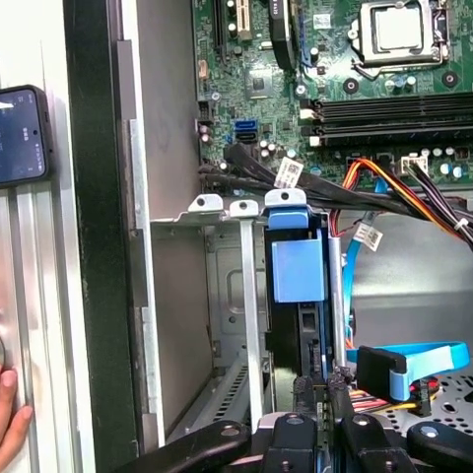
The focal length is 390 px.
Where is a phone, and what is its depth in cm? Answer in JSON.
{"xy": [15, 112], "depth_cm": 32.0}
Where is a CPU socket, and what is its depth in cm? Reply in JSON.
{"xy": [391, 33], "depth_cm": 29.2}
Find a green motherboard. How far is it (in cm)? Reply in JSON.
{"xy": [242, 84], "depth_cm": 30.4}
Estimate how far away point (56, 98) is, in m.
0.328
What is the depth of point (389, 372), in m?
0.162
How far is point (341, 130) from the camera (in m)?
0.289
